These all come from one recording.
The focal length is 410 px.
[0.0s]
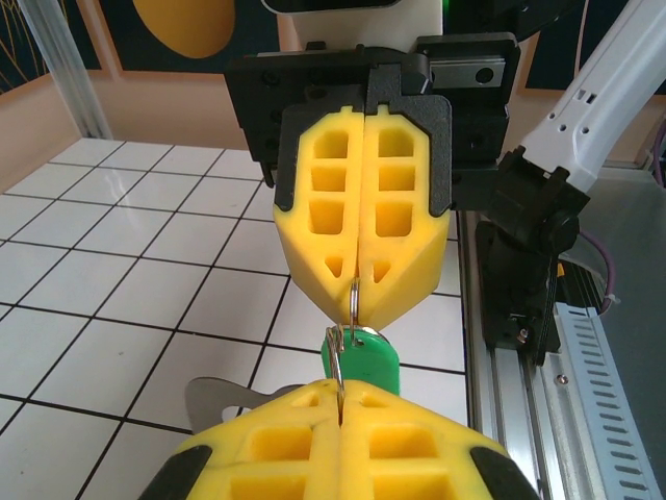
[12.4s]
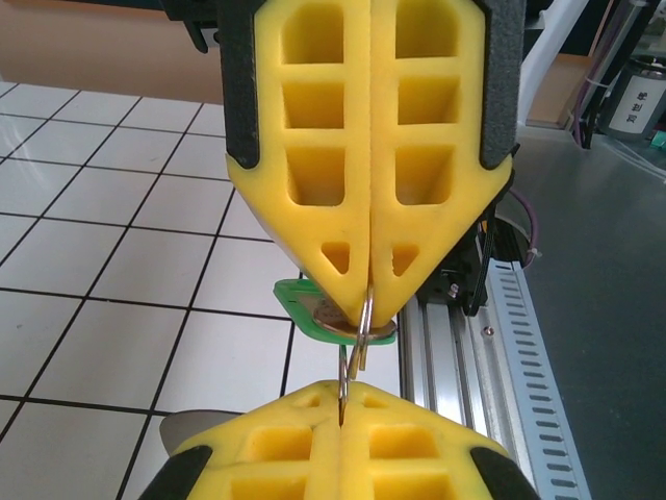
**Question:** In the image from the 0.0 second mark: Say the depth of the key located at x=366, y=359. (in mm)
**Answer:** Approx. 105 millimeters

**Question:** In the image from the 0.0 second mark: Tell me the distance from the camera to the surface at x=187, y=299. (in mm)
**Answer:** Approx. 468 millimeters

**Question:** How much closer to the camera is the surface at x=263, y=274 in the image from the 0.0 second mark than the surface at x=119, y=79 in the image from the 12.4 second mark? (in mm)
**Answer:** 209 millimeters

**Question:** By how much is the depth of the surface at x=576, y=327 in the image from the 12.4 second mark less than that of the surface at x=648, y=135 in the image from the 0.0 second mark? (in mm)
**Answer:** 225 millimeters

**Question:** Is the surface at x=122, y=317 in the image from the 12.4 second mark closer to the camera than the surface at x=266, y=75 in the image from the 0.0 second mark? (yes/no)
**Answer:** No

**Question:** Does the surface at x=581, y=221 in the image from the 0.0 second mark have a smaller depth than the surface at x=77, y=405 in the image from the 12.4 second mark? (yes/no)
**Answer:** No

